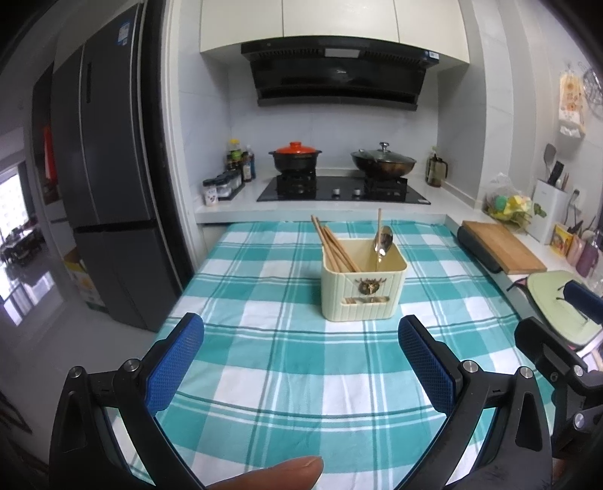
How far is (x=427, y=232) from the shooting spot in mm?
759

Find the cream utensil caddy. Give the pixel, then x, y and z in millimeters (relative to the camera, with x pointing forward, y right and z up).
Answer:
(364, 288), at (397, 114, -69)

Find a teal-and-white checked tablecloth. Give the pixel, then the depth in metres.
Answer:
(286, 362), 0.368 metres

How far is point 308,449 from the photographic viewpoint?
23.1 centimetres

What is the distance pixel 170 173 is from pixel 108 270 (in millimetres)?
794

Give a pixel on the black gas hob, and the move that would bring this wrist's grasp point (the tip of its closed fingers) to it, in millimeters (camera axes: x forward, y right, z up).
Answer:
(343, 190), offset (880, 196, 298)

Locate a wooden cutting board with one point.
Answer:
(503, 247)

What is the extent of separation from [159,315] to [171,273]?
0.383 metres

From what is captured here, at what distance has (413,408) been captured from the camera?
0.266 m

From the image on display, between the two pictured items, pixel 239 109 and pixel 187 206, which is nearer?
pixel 187 206

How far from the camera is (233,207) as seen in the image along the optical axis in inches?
34.20

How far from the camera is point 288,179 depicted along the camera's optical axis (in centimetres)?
102.2

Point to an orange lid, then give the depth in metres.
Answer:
(295, 149), 0.963 metres

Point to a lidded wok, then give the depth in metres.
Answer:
(383, 160), 0.868 metres

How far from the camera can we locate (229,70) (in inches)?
39.33

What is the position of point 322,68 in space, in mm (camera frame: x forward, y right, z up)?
(852, 105, 852)

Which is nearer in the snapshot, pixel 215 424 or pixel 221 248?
pixel 215 424

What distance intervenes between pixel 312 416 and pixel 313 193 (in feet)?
2.781

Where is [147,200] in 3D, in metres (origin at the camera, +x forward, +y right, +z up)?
(0.777, -0.613, 0.197)

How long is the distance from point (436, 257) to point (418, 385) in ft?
1.427

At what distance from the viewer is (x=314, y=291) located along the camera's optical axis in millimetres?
529

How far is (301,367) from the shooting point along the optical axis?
14.08 inches

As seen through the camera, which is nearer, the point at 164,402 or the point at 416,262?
the point at 164,402
